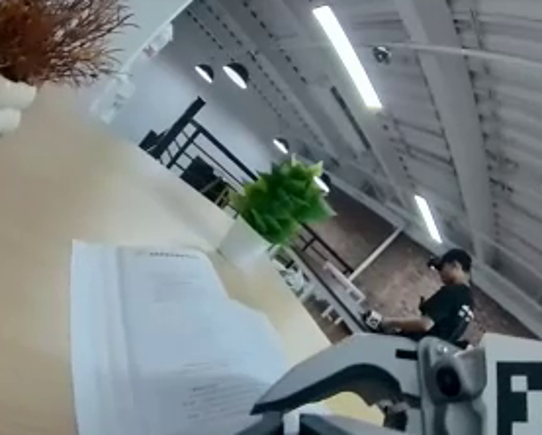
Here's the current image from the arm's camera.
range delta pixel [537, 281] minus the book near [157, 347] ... 9.2 ft
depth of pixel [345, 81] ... 12.4 ft
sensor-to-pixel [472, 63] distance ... 7.0 ft
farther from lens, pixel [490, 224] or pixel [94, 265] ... Pixel [490, 224]
